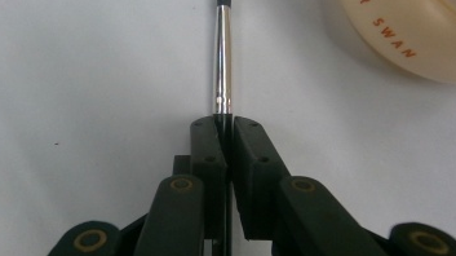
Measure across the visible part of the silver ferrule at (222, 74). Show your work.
Physical size ≈ 4.4 cm
Endpoints: (222, 5), (222, 113)
Size in the image = 113 - 5 = 108 px
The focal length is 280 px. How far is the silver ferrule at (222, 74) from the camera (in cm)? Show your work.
Distance = focal length × physical size / size in the image = 280 × 4.4 / 108 = 11.4 cm
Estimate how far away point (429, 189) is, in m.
0.111
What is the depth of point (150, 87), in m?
0.112
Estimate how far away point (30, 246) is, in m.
0.110
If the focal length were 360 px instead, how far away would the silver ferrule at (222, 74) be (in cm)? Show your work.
Distance = focal length × physical size / size in the image = 360 × 4.4 / 108 = 14.7 cm
